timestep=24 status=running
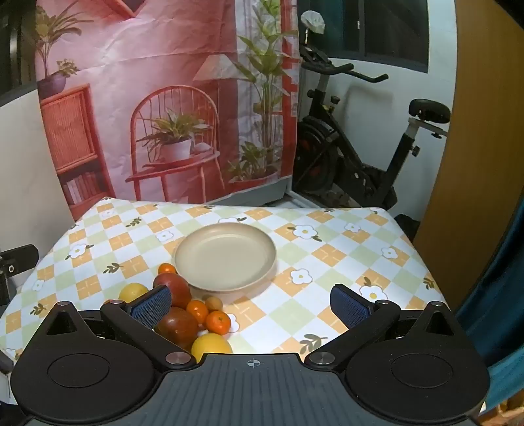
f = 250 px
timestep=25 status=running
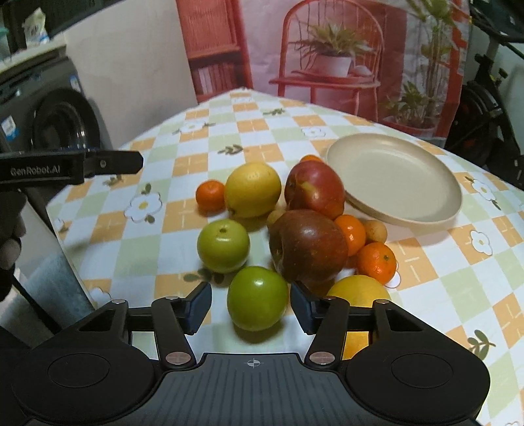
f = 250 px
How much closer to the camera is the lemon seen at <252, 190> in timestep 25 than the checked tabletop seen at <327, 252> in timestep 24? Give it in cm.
25.9
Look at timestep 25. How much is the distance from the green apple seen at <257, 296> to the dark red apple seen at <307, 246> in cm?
5.1
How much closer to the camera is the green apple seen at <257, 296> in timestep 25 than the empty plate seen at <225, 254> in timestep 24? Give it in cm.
33.4
